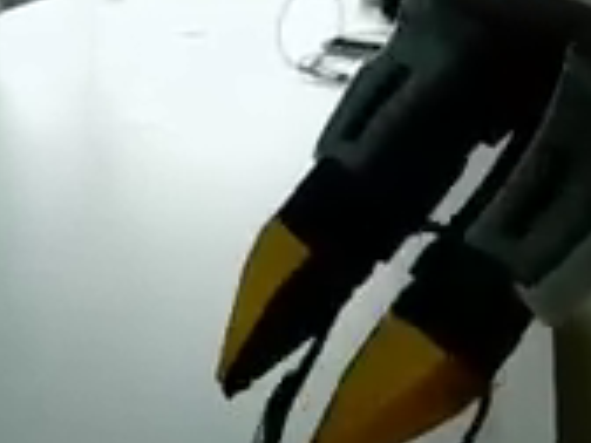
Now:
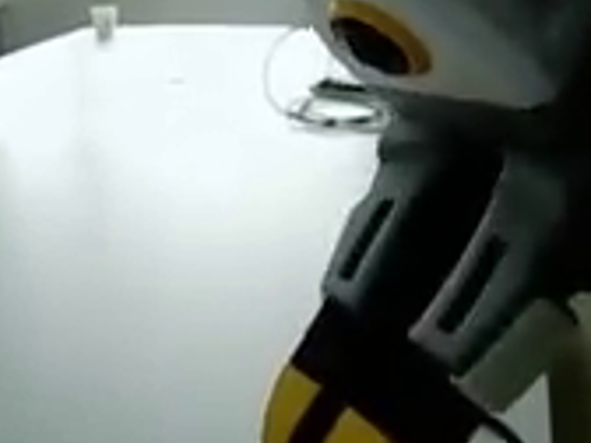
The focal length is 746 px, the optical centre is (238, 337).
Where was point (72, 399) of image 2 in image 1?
[71, 334]
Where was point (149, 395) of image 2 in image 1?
[149, 332]
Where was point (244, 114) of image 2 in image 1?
[255, 67]
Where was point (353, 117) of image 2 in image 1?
hidden
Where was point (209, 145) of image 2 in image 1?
[218, 96]
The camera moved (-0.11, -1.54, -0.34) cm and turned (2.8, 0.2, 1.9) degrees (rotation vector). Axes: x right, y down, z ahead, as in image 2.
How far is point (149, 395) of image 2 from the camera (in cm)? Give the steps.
In image 1: (149, 332)
Lens distortion: small
Corrected for the turn = (149, 332) rotated by (-2.8, -0.2, -1.9) degrees = (147, 371)
Disparity in y = 371 − 395 = -24 px
Pixels from centre = 371 − 337 = 34 px
Depth = (focal length × move down − pixels from centre × move ahead) / disparity = (746 × (-1.54) − 34 × (-0.34)) / (-24) = (-1148.84 − (-11.56)) / (-24) = -1137.28 / (-24) = 47.4 cm
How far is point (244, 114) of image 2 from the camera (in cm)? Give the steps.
In image 1: (255, 67)
Lens distortion: too large to triangulate
Depth by eye ≈ 107.8 cm
